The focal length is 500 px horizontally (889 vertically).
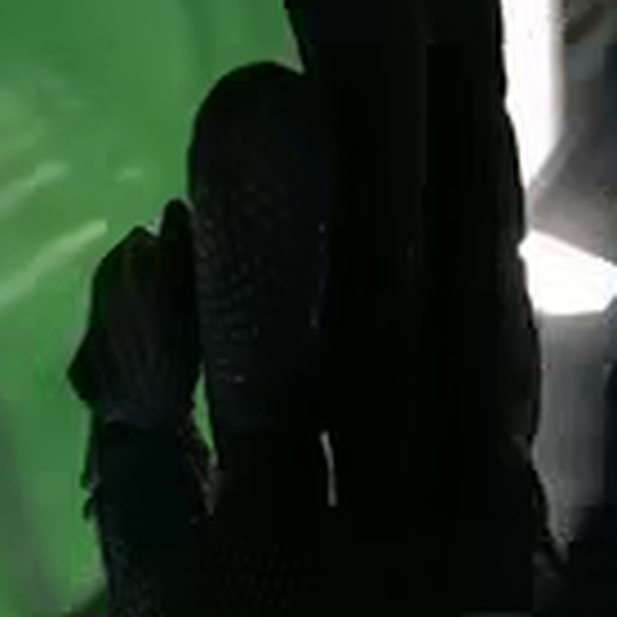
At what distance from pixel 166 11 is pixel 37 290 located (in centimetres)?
45.7

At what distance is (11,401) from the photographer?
3.739 ft

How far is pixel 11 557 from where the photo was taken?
3.938 feet

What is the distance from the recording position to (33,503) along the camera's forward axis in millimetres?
1206

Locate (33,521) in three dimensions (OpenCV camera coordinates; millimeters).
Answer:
(-647, 280, 1214)

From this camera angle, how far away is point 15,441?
3.806 ft

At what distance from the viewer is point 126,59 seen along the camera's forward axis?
1136 mm

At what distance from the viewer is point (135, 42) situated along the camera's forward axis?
1139 millimetres

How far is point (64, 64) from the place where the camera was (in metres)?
1.071

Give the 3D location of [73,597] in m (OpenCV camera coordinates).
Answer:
(-0.593, 0.407, 1.306)

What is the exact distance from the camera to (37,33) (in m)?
1.035

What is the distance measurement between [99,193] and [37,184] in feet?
0.411

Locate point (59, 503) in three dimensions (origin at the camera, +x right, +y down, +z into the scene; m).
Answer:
(-0.597, 0.262, 1.239)

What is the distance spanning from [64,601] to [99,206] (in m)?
0.575

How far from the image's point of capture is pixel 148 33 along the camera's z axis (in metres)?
1.149
